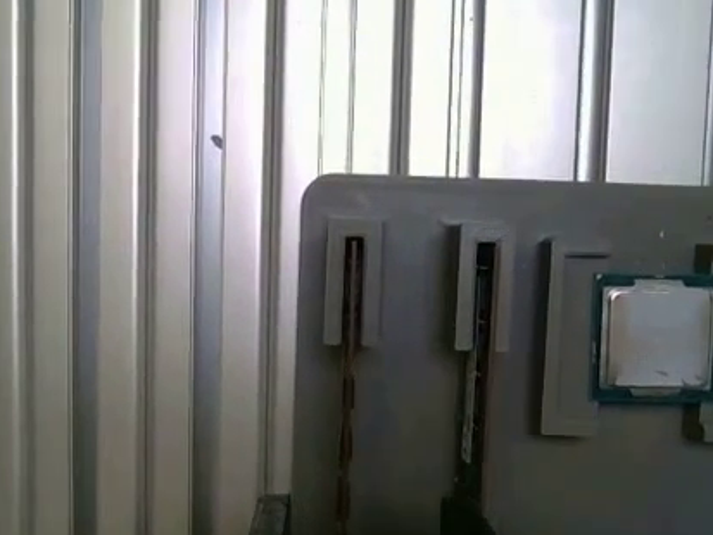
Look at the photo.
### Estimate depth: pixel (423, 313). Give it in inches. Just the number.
8.2

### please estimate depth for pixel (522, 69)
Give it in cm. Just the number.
21.6

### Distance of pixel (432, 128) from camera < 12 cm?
Nope

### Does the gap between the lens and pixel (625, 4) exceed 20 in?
Nope

